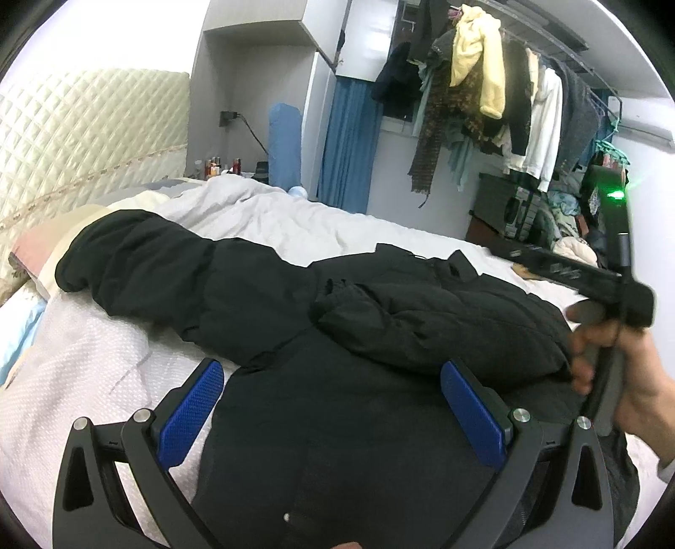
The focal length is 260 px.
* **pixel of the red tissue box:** Red tissue box not found
